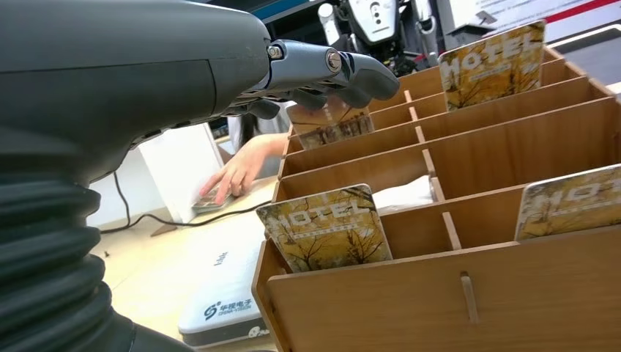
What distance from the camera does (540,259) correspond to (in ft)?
0.389

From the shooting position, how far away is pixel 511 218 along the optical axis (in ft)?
0.465

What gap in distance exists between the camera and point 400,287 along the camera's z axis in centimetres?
13.6

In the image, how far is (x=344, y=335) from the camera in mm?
153

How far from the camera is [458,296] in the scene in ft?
0.433

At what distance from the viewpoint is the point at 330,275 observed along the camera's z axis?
5.56 inches
